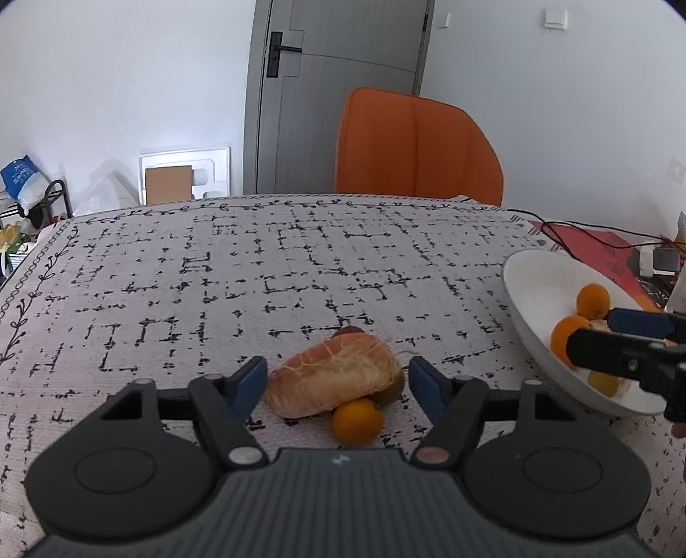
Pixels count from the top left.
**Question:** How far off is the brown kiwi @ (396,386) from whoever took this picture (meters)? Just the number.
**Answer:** 0.156

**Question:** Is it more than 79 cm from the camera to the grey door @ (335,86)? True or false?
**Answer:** True.

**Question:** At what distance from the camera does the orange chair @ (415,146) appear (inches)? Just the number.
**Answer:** 27.0

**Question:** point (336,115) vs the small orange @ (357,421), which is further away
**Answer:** point (336,115)

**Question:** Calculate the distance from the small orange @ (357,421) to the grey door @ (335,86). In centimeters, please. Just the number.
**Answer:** 157.6

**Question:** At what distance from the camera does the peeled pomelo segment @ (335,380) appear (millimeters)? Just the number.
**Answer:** 146

